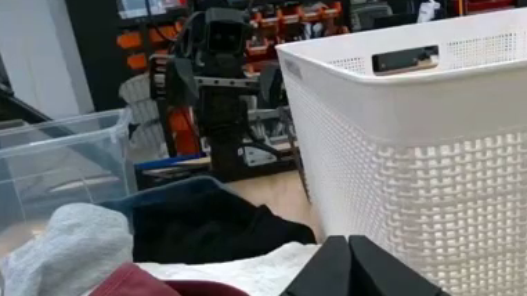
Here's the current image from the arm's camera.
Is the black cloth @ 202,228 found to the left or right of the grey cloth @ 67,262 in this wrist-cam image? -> right
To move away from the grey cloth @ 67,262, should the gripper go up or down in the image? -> up
